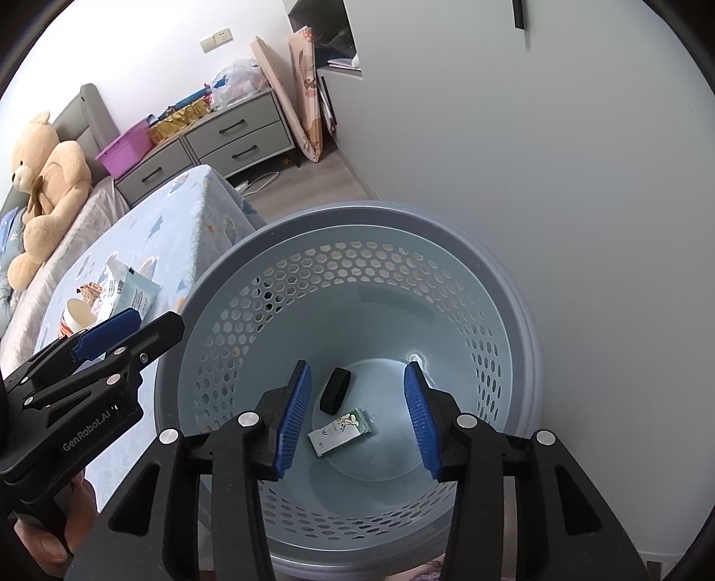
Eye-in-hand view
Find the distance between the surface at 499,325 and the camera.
approximately 153 millimetres
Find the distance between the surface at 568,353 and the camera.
approximately 254 millimetres
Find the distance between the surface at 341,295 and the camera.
approximately 295 millimetres
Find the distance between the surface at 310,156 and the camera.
approximately 1238 millimetres
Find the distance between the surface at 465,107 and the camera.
approximately 259 millimetres
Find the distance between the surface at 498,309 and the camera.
approximately 155 millimetres
